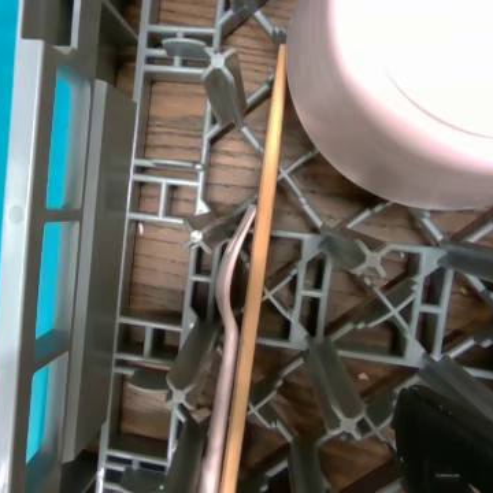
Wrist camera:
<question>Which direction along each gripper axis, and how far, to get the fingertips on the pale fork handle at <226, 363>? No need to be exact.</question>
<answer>You'd move 1 in to the right, 2 in down and 3 in forward.</answer>
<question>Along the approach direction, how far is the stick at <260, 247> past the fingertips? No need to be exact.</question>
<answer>Looks like 4 in.</answer>
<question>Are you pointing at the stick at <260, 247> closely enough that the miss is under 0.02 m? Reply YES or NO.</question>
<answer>NO.</answer>
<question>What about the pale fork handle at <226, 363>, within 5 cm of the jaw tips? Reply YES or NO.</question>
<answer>NO.</answer>
